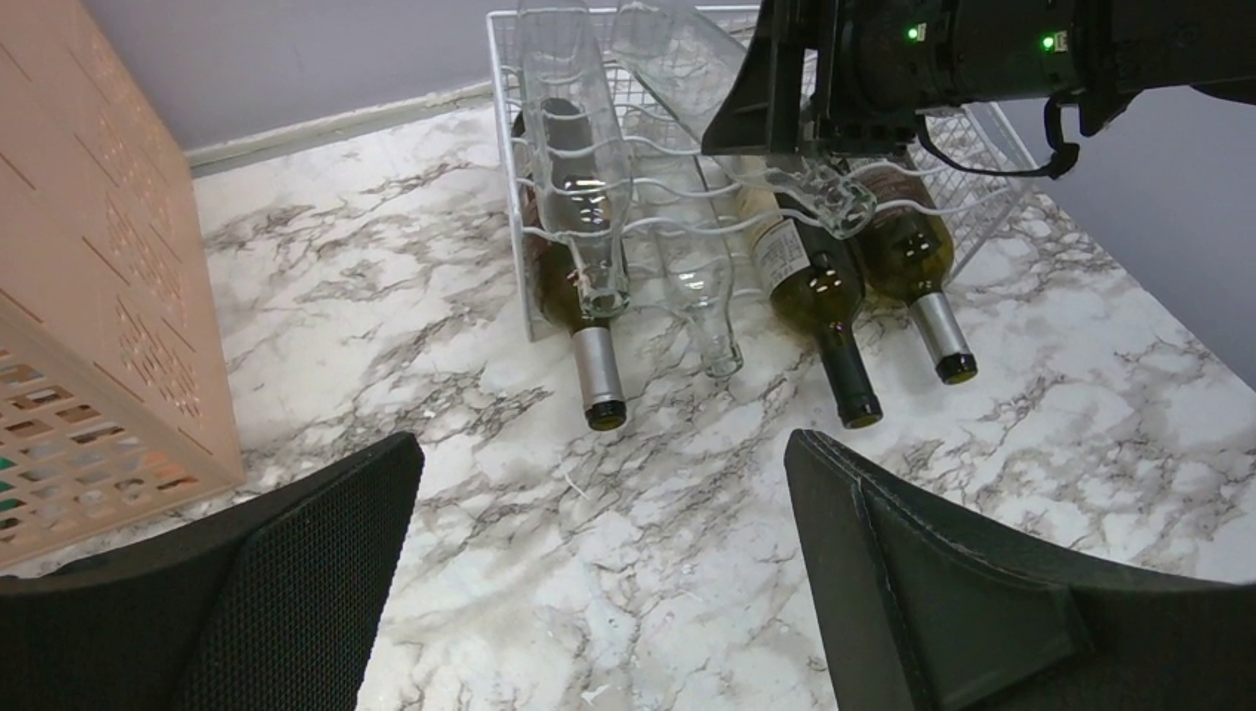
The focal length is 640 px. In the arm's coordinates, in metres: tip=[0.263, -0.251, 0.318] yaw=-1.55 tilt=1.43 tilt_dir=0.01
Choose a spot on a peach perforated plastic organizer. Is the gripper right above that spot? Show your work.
Peach perforated plastic organizer: pixel (119, 440)
Going straight down, the gripper lands at: (569, 643)
Offset right in the picture ~ -0.250 m
Offset up in the picture ~ 0.085 m
Picture right, in the arm's axes = (cos(yaw), sin(yaw)) = (cos(-1.55), sin(-1.55)) = (0.021, -1.000)
Picture up, in the arm's axes = (-sin(yaw), cos(yaw)) = (1.000, 0.021)
Move = offset right * picture right + offset up * picture up = -0.250 * (0.021, -1.000) + 0.085 * (1.000, 0.021) = (0.080, 0.252) m
New position = tip + move = (0.263, -0.251) + (0.080, 0.252) = (0.343, 0.001) m
Length of the move = sqrt(0.080**2 + 0.252**2) = 0.264 m
Lined up (within 0.02 m)? 0.264 >= 0.02, so no
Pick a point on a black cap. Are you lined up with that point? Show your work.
Black cap: pixel (608, 414)
Going straight down, the gripper lands at: (569, 643)
Offset right in the picture ~ 0.019 m
Offset up in the picture ~ 0.136 m
Picture right, in the arm's axes = (cos(yaw), sin(yaw)) = (cos(-1.55), sin(-1.55)) = (0.021, -1.000)
Picture up, in the arm's axes = (-sin(yaw), cos(yaw)) = (1.000, 0.021)
Move = offset right * picture right + offset up * picture up = 0.019 * (0.021, -1.000) + 0.136 * (1.000, 0.021) = (0.136, -0.016) m
New position = tip + move = (0.263, -0.251) + (0.136, -0.016) = (0.399, -0.267) m
Length of the move = sqrt(0.136**2 + (-0.016)**2) = 0.137 m
Lined up (within 0.02 m)? 0.137 >= 0.02, so no
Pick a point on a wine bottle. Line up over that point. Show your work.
Wine bottle: pixel (804, 262)
Going straight down, the gripper lands at: (569, 643)
Offset right in the picture ~ 0.162 m
Offset up in the picture ~ 0.253 m
Picture right, in the arm's axes = (cos(yaw), sin(yaw)) = (cos(-1.55), sin(-1.55)) = (0.021, -1.000)
Picture up, in the arm's axes = (-sin(yaw), cos(yaw)) = (1.000, 0.021)
Move = offset right * picture right + offset up * picture up = 0.162 * (0.021, -1.000) + 0.253 * (1.000, 0.021) = (0.256, -0.157) m
New position = tip + move = (0.263, -0.251) + (0.256, -0.157) = (0.519, -0.408) m
Length of the move = sqrt(0.256**2 + (-0.157)**2) = 0.300 m
Lined up before moving (within 0.02 m)? 0.300 >= 0.02, so no
